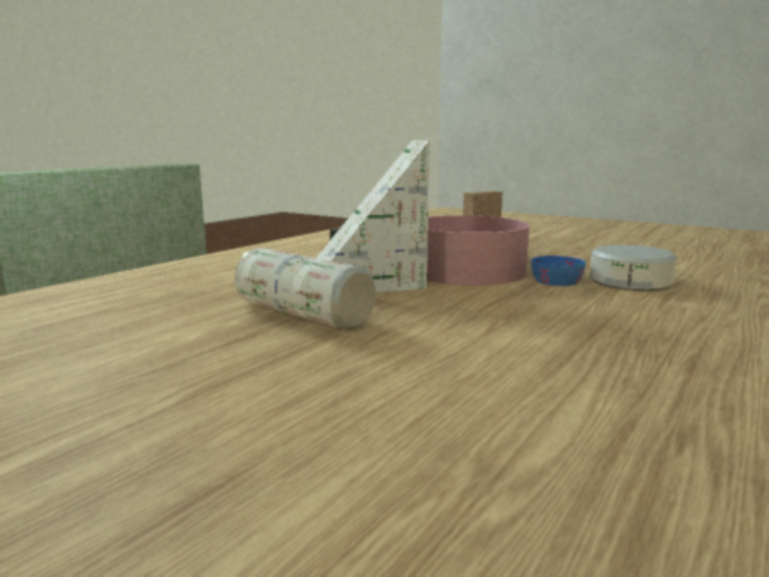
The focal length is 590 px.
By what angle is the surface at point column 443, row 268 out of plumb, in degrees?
1
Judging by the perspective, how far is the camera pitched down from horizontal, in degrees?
15
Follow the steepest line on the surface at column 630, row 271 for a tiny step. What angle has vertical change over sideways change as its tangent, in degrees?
90
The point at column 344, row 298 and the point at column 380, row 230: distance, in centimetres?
14.2
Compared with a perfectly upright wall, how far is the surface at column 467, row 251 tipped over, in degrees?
0
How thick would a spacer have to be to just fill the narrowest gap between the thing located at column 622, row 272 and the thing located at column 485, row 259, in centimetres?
6.9
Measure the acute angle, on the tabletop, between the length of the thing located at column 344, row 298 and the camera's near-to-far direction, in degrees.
50
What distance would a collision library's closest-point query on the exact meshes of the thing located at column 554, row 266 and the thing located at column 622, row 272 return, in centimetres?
0.7
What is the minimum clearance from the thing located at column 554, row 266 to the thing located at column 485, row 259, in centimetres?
0.7
